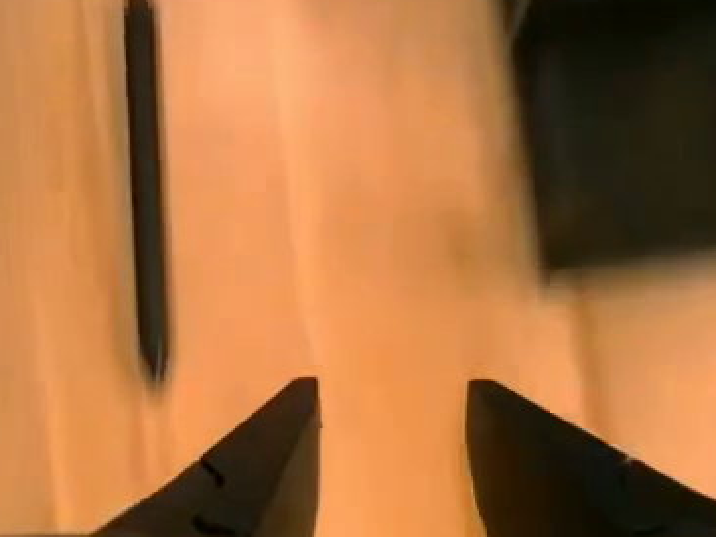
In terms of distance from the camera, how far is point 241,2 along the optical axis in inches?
8.96

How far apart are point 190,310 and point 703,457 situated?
0.174 meters

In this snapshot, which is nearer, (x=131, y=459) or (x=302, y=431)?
(x=302, y=431)

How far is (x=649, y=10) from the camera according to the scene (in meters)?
0.223

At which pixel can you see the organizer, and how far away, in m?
[685, 117], 0.218 m

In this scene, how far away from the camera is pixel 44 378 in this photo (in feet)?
0.693

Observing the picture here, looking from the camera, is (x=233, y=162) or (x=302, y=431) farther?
(x=233, y=162)

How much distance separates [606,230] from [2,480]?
217 mm

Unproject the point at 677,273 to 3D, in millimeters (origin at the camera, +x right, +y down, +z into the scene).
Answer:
(105, 2, 214)

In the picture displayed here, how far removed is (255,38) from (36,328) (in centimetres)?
12.5

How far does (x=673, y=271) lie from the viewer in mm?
214

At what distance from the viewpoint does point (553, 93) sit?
0.217 metres

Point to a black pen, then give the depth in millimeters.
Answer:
(146, 174), 213 millimeters

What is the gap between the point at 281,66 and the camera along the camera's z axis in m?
0.224

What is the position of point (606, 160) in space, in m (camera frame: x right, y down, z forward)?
(0.083, -0.036, 0.218)

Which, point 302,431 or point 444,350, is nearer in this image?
point 302,431

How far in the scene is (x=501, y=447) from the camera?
87 millimetres

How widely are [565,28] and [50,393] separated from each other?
21.4 centimetres

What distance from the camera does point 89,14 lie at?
228 millimetres
